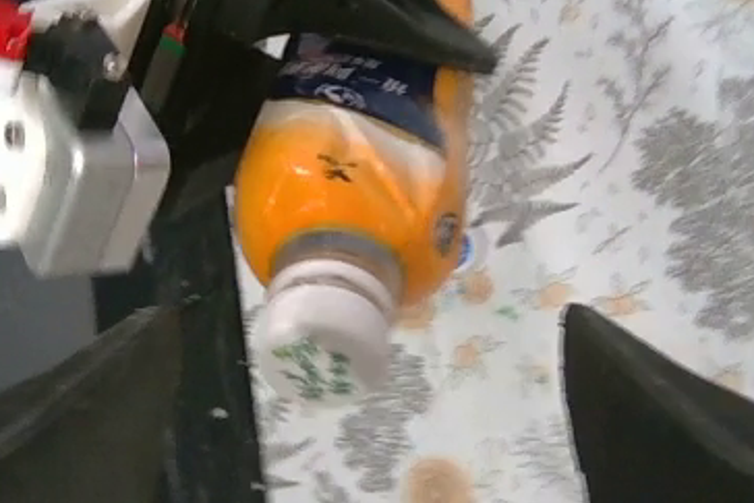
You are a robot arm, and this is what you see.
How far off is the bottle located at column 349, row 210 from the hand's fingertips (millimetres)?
58

